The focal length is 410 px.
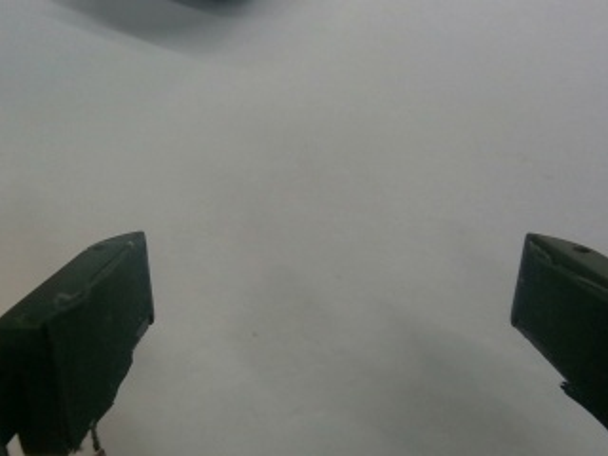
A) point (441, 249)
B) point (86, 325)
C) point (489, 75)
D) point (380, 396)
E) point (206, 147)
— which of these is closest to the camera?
point (86, 325)

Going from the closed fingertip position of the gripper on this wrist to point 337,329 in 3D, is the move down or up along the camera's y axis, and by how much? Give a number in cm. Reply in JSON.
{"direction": "down", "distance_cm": 2.4}

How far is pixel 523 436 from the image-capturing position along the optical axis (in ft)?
0.36

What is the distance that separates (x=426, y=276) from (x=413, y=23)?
0.14 meters

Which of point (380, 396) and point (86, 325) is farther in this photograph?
point (380, 396)

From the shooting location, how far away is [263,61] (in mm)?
189

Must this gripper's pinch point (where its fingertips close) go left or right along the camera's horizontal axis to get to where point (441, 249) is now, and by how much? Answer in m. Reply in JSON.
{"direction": "right", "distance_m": 0.039}

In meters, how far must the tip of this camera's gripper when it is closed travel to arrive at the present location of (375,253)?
0.03

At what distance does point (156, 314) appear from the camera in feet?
0.42

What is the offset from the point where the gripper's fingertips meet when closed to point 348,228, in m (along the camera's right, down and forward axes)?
(0.009, -0.006, 0.031)

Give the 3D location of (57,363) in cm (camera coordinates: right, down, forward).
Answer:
(-3.6, 2.0, 6.0)

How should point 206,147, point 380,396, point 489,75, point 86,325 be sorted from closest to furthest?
point 86,325 < point 380,396 < point 206,147 < point 489,75

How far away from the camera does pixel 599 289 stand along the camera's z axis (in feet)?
0.23

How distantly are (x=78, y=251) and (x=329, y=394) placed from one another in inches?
3.74

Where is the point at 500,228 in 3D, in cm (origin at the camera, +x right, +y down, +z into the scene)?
(6.8, 0.0, 14.3)

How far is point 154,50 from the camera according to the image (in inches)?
7.63

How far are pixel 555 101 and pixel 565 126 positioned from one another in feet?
0.05

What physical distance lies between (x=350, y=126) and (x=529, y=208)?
73 mm

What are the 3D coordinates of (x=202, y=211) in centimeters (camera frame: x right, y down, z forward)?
(-3.6, -0.6, 14.7)

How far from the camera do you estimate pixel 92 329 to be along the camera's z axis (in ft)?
0.23

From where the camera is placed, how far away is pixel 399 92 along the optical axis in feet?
0.59

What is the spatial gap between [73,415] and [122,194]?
0.335 ft

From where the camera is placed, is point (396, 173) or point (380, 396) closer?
point (380, 396)

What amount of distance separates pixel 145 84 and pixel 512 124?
157 millimetres

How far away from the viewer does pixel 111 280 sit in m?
0.08

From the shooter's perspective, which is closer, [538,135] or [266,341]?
[266,341]

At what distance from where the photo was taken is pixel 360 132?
167 mm
